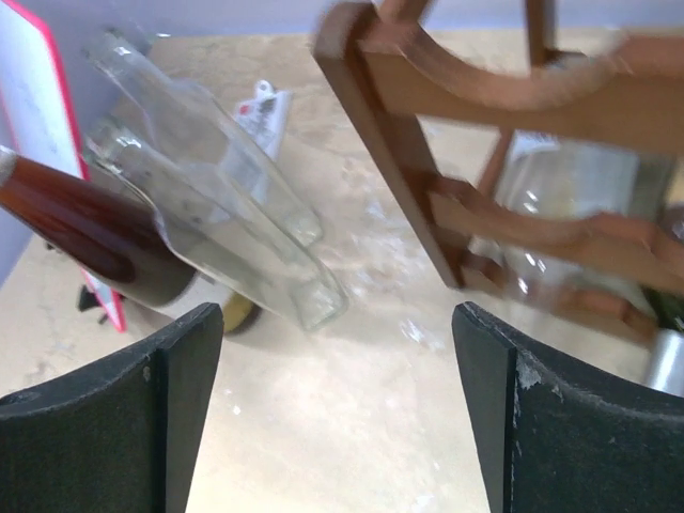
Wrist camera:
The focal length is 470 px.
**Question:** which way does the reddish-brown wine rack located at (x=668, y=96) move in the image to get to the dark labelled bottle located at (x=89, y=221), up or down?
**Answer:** down

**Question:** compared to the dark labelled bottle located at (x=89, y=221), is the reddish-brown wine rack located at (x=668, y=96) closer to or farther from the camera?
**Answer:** closer

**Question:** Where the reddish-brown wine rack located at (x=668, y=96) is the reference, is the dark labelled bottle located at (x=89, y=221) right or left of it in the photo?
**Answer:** left

